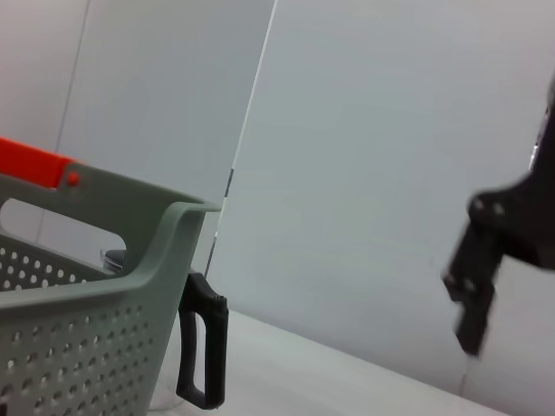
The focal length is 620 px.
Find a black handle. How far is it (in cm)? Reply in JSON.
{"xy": [201, 300], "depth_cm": 50.2}
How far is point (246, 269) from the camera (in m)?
0.927
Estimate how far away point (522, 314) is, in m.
0.792
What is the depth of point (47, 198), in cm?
41.8
